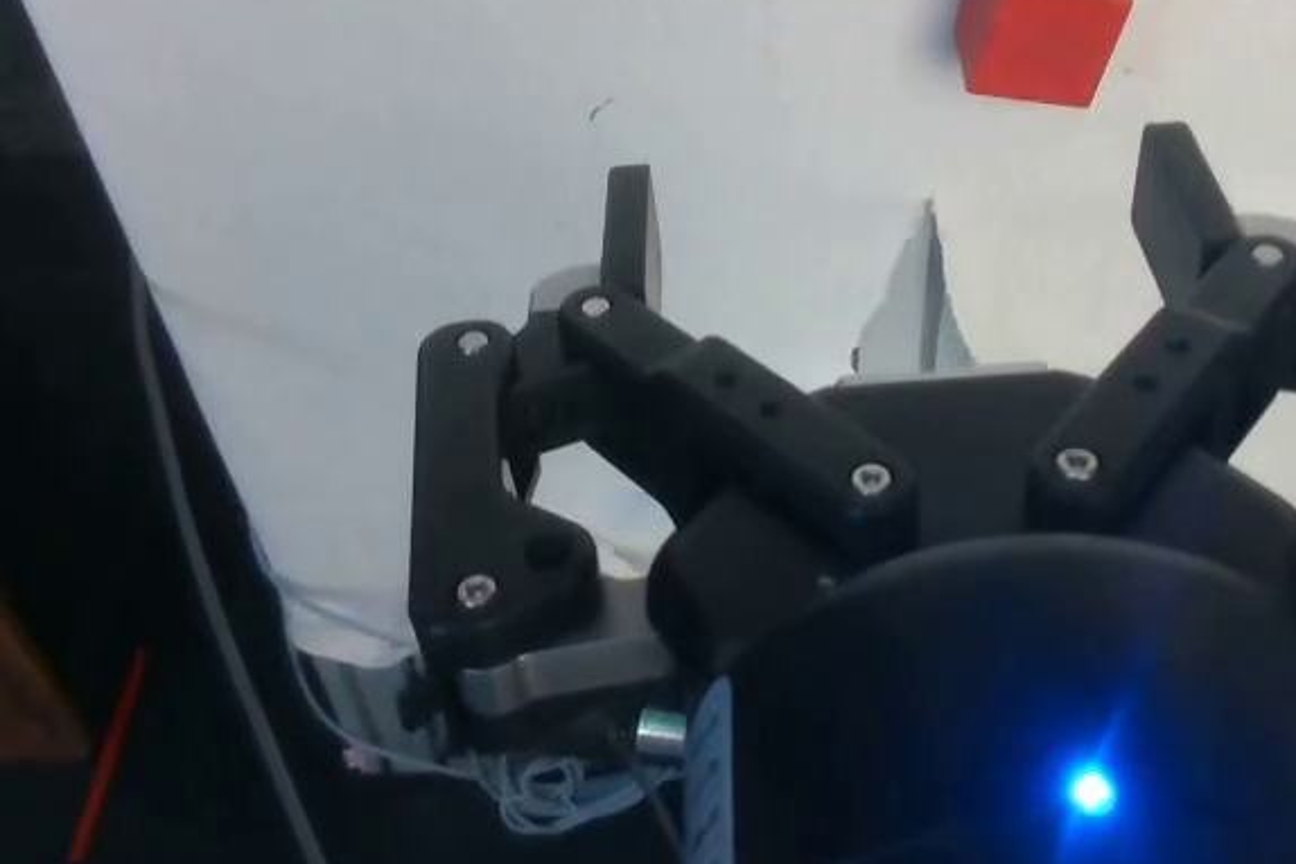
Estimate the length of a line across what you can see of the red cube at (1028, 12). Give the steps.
Physical size ≈ 6.5 cm
Edge pixels: (962, 1), (1120, 28)
Size in the image = √((1120 − 962)² + (28 − 1)²) = 160 px
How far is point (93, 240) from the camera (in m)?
1.324
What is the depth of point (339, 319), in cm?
68.4
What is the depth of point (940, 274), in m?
0.650
